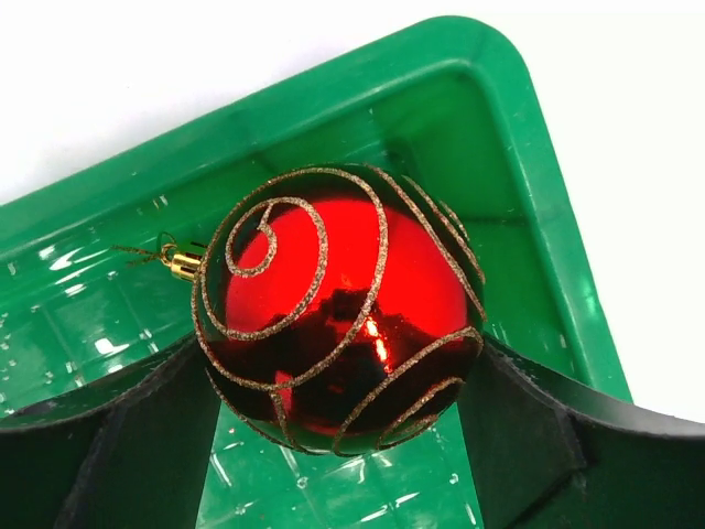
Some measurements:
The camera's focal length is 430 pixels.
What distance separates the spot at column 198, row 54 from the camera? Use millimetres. Approximately 144 millimetres.
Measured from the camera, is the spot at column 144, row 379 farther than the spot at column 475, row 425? No.
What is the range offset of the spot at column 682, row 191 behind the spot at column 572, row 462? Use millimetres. The gap is 98 millimetres.
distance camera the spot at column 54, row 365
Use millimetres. Looks like 153 millimetres.
